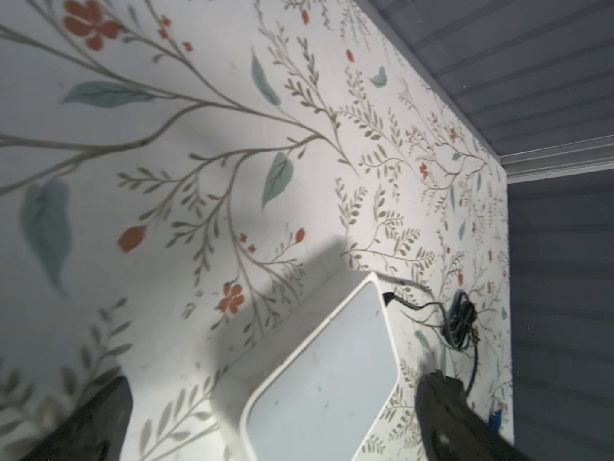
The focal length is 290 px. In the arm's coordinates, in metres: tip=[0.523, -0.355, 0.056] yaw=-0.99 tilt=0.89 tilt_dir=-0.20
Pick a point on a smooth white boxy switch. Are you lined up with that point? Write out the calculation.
Smooth white boxy switch: pixel (302, 396)
Spot straight below the gripper: (214, 368)
Offset right in the picture: about 0.031 m
Offset up in the picture: about -0.013 m
Picture right, in the arm's axes = (cos(yaw), sin(yaw)) = (cos(-0.99), sin(-0.99)) = (0.549, -0.836)
Picture up, in the arm's axes = (-sin(yaw), cos(yaw)) = (0.836, 0.549)
Move = offset right * picture right + offset up * picture up = 0.031 * (0.549, -0.836) + (-0.013) * (0.836, 0.549) = (0.006, -0.033) m
New position = tip + move = (0.523, -0.355) + (0.006, -0.033) = (0.529, -0.388) m
Length of the move = sqrt(0.006^2 + (-0.033)^2) = 0.034 m
Lined up (within 0.02 m)? 0.034 >= 0.02, so no
